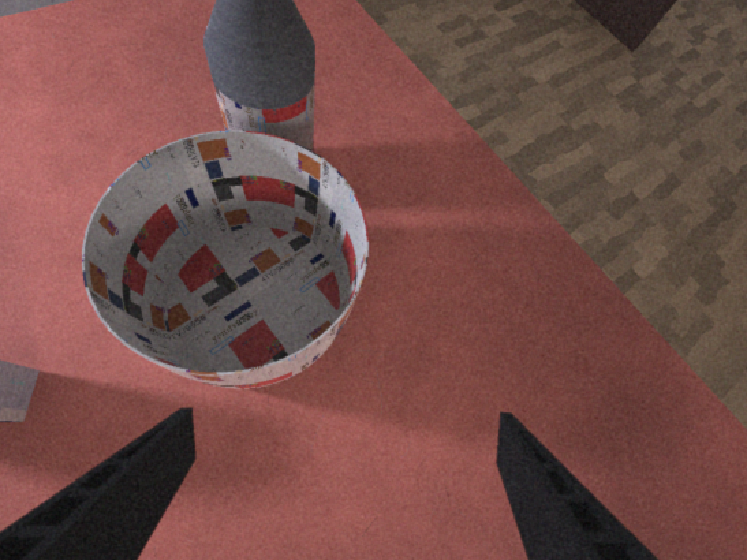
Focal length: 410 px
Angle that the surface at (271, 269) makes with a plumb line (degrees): 90°
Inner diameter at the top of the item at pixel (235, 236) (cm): 14.0cm
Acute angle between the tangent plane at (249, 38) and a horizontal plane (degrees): 65°
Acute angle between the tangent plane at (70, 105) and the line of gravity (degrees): 90°
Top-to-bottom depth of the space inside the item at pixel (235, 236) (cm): 10.7cm
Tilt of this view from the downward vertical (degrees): 23°
